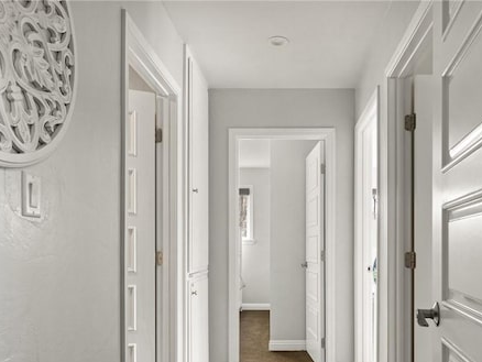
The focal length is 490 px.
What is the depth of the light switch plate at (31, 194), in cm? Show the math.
Endpoints: (31, 173), (31, 217)
Real size ~ 11.5 cm
Apparent size = 217 - 173 = 44 px
Distance = focal length * real size / apparent size = 490 * 11.5 / 44 = 128.1 cm
